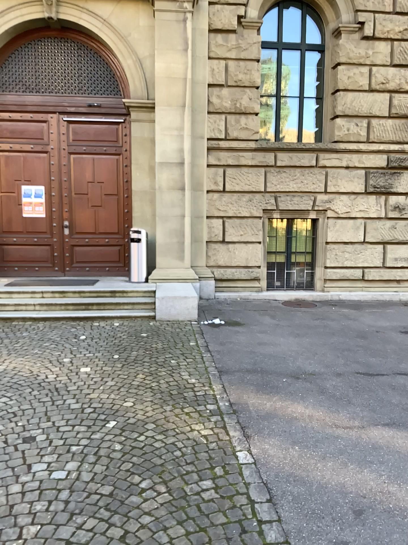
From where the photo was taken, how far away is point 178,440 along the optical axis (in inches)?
134

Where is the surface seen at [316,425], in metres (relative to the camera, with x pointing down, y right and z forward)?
(1.28, 0.91, 3.64)

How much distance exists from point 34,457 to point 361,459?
227 centimetres

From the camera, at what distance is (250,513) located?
2578 mm

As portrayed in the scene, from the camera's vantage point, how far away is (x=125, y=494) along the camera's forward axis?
2748 millimetres

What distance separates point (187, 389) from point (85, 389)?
0.97 meters

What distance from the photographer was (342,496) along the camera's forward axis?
2742 mm

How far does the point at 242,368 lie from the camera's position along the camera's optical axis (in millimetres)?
4977

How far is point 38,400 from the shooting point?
4066 mm

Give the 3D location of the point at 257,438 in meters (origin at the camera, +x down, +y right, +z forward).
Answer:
(1.30, 0.41, 3.43)

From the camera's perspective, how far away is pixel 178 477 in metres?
2.93

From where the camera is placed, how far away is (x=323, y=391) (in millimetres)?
4359

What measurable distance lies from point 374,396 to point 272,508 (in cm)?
204

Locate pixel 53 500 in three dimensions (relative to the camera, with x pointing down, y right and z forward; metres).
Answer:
(1.39, -0.89, 2.70)

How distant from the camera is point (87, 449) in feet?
10.7
